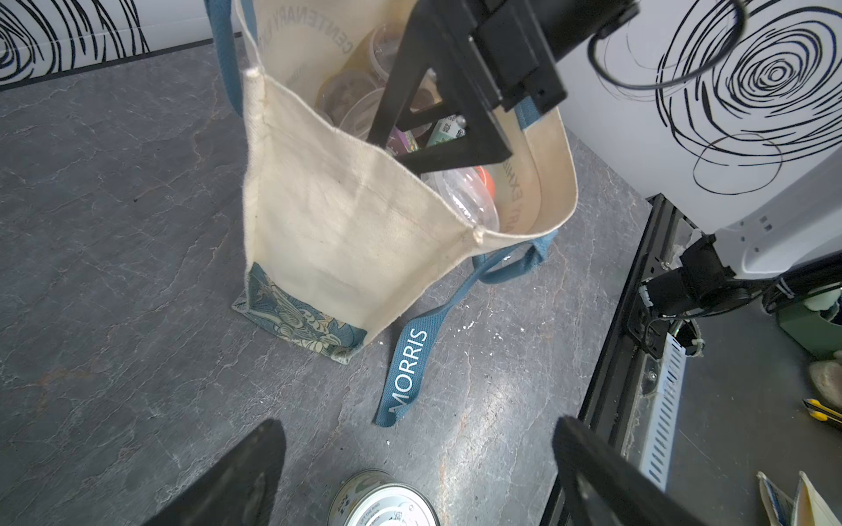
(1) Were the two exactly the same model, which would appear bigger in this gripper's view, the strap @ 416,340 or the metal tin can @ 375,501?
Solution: The metal tin can.
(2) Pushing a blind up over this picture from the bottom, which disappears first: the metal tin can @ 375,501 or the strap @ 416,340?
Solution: The metal tin can.
